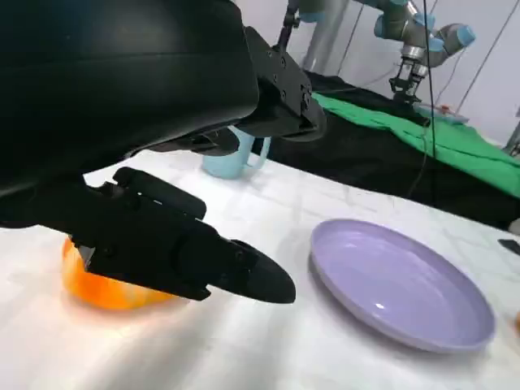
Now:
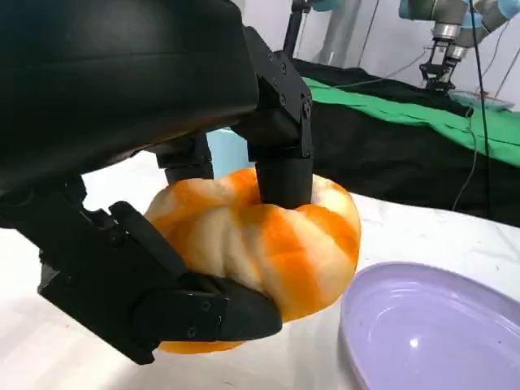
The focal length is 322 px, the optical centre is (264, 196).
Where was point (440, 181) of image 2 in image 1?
[397, 177]
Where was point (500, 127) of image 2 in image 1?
[448, 136]
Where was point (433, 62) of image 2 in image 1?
[400, 77]
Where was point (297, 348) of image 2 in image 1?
[281, 262]
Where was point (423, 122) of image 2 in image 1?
[385, 127]
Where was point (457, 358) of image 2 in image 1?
[385, 277]
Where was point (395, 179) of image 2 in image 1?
[360, 174]
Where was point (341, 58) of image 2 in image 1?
[322, 67]
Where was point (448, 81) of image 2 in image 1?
[413, 95]
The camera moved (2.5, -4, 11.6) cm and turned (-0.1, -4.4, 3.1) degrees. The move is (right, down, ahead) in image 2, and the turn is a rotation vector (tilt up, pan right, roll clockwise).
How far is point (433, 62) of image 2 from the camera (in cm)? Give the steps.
Same point in image 1: (400, 77)
Lens distortion: small
Without the rotation = (400, 77) rotated by (0.1, 4.4, -3.1) degrees = (423, 64)
Disparity in x = 423 - 433 = -10 px
Pixels from centre = 423 - 264 = 159 px
Depth = (focal length * move right - pixels from centre * move ahead) / disparity = (322 * 2.5 - 159 * 11.6) / (-10) = (805 - 1844.4) / (-10) = -1039.4 / (-10) = 103.9 cm
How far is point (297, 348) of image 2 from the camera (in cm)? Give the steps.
Same point in image 1: (281, 262)
Lens distortion: small
Without the rotation = (281, 262) rotated by (0.1, 4.4, -3.1) degrees = (309, 260)
Disparity in y = 260 - 348 = -88 px
Pixels from centre = 260 - 196 = 64 px
Depth = (focal length * move down - pixels from centre * move ahead) / disparity = (322 * (-4) - 64 * 11.6) / (-88) = (-1288 - 742.4) / (-88) = -2030.4 / (-88) = 23.1 cm
